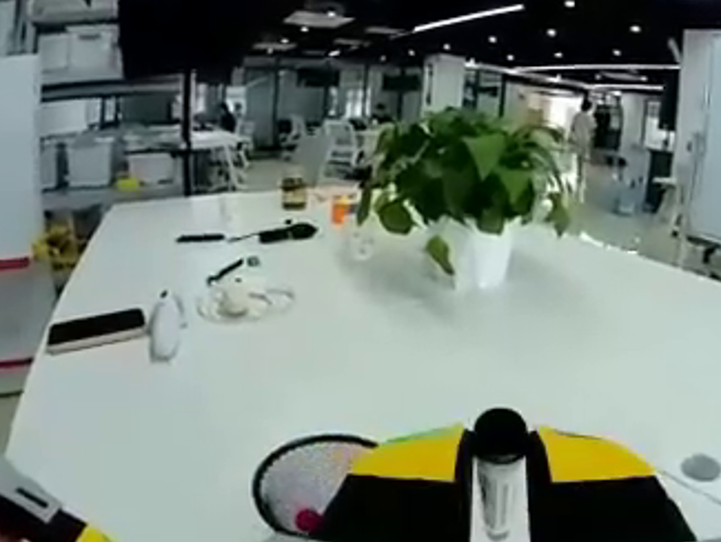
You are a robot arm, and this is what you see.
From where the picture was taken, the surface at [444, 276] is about eight hundred sixty millimetres away.
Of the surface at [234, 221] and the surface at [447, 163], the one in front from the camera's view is the surface at [447, 163].
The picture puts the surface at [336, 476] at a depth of two hundred eighty millimetres.
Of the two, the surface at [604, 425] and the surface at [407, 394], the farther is the surface at [407, 394].
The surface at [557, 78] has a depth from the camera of four thousand six hundred seven millimetres.
